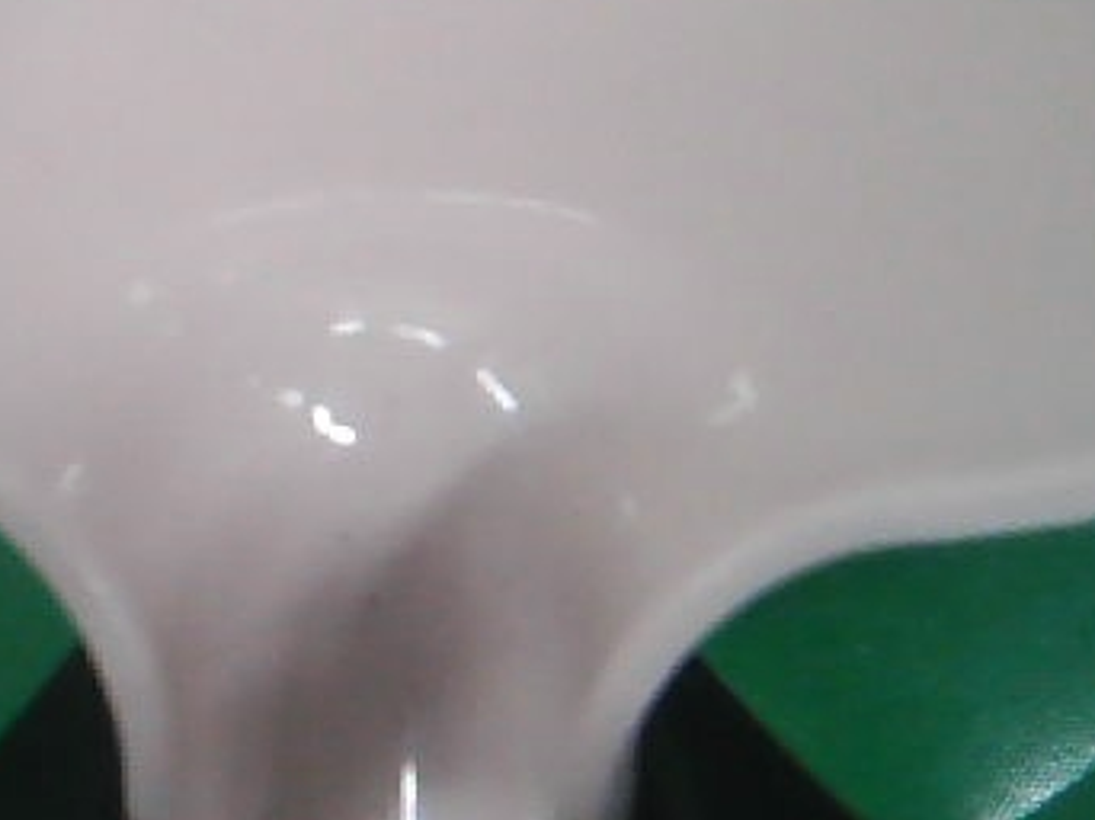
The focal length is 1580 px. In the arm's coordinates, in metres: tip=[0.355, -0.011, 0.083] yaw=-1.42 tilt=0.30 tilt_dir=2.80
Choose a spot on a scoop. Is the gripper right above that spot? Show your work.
Scoop: pixel (430, 75)
Spot straight below the gripper: (379, 685)
Offset right in the image: about 0.000 m
Offset up in the image: about 0.039 m
Image right, in the arm's axes = (cos(yaw), sin(yaw)) = (cos(-1.42), sin(-1.42)) = (0.150, -0.989)
Image up, in the arm's axes = (-sin(yaw), cos(yaw)) = (0.989, 0.150)
Move = offset right * image right + offset up * image up = 0.000 * (0.150, -0.989) + 0.039 * (0.989, 0.150) = (0.039, 0.006) m
New position = tip + move = (0.355, -0.011) + (0.039, 0.006) = (0.394, -0.005) m
Length of the move = sqrt(0.039^2 + 0.006^2) = 0.039 m
Lined up (within 0.02 m)? 0.039 >= 0.02, so no
